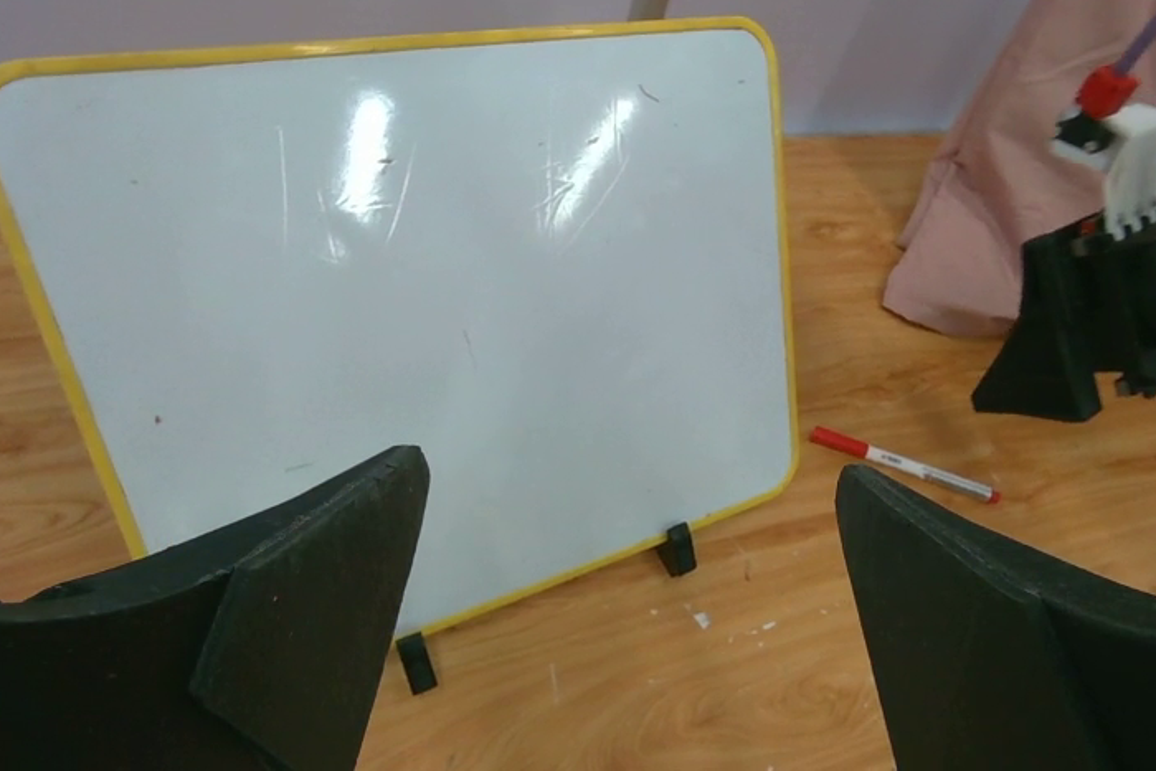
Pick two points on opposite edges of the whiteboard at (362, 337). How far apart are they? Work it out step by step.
Real size ≈ 34.9 cm
Opposite edges: (53, 357), (788, 311)
Apparent size = sqrt((788 - 53)^2 + (357 - 311)^2) = 736 px
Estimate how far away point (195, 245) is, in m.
0.28
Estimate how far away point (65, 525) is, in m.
0.39
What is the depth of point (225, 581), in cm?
7.8
